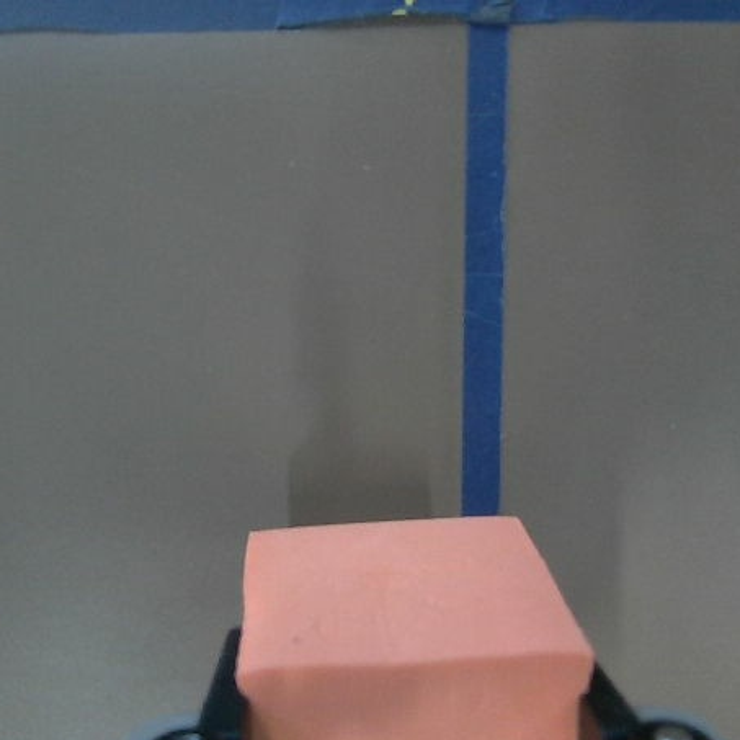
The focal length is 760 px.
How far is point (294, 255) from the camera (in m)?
0.19
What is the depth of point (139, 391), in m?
0.19
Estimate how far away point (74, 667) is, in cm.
20.1
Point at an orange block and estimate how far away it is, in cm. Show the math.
Position in the image: (414, 652)
Opposite edges: (240, 650), (590, 650)
Size in the image = 590 - 240 = 350 px
Actual size ≈ 6.0 cm
Distance = focal length × actual size / size in the image = 760 × 6.0 / 350 = 13.0 cm
